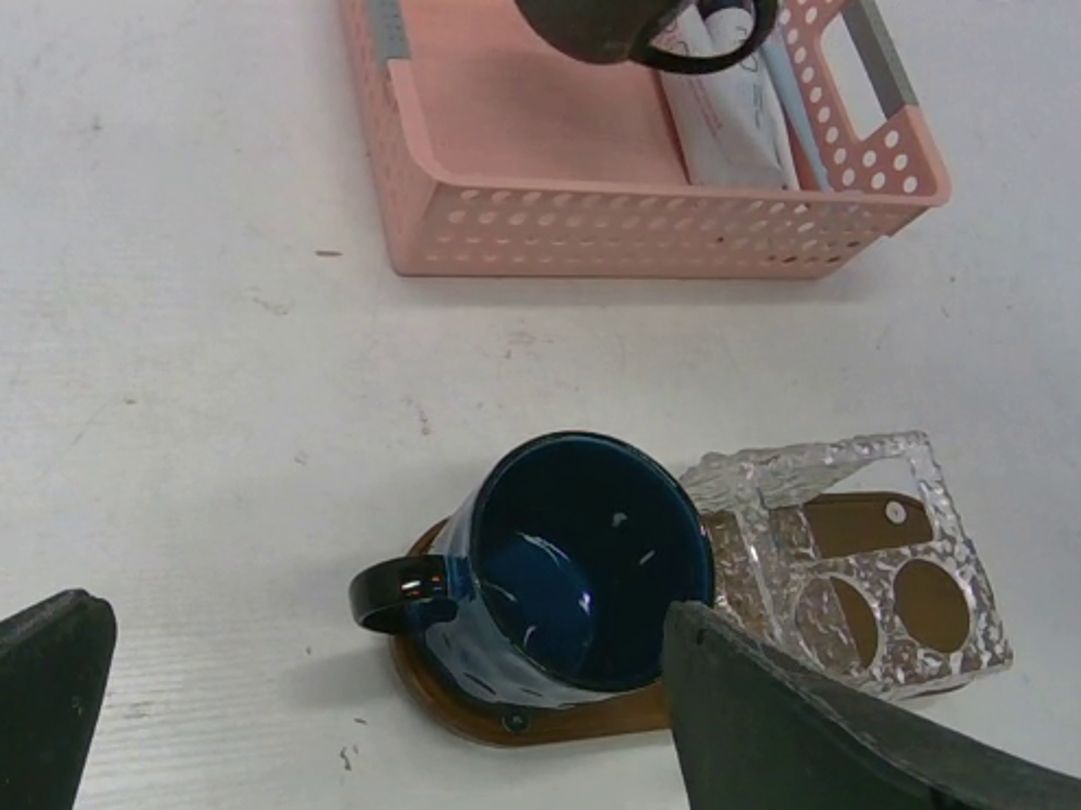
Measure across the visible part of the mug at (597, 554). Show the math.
Physical size ≈ 10.8 cm
Edges: (445, 678), (681, 487)
Apparent size = √((681 − 445)² + (678 − 487)²) = 304 px
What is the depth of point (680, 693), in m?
0.138
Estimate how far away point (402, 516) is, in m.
0.422
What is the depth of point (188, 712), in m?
0.367
